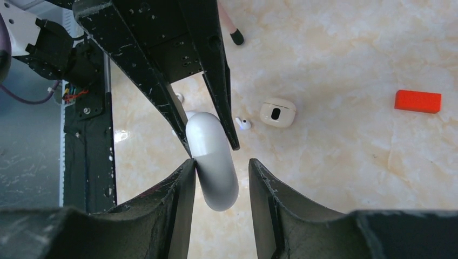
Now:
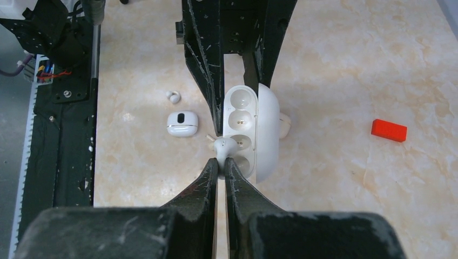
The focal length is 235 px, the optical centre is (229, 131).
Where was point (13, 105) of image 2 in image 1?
[49, 127]
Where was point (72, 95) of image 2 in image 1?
[90, 111]
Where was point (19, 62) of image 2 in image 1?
[49, 88]
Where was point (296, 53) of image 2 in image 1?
[297, 31]
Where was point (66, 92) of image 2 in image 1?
[85, 109]
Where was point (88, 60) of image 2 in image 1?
[101, 76]
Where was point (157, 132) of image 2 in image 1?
[166, 135]
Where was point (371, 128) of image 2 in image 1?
[394, 102]
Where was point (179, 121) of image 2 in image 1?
hidden
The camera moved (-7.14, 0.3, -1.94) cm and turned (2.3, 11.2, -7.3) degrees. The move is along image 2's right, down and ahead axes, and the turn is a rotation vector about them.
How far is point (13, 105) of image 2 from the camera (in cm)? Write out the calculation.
Same point in image 1: (49, 127)
Lens distortion: small
With the camera's turn undone = (49, 127) rotated by (-2.3, -11.2, 7.3) degrees = (-35, 106)
Disparity in x = -35 - 13 = -48 px
Pixels from centre = -35 - 229 = -264 px
Depth = (focal length * move right - pixels from centre * move ahead) / disparity = (235 * (-7.14) - (-264) * (-1.94)) / (-48) = (-1677.9 - 512.16) / (-48) = -2190.06 / (-48) = 45.6 cm
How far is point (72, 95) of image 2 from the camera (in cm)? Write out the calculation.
Same point in image 1: (90, 111)
Lens distortion: small
With the camera's turn undone = (90, 111) rotated by (-2.3, -11.2, 7.3) degrees = (24, 95)
Disparity in x = 24 - 72 = -48 px
Pixels from centre = 24 - 229 = -205 px
Depth = (focal length * move right - pixels from centre * move ahead) / disparity = (235 * (-7.14) - (-205) * (-1.94)) / (-48) = (-1677.9 - 397.7) / (-48) = -2075.6 / (-48) = 43.2 cm
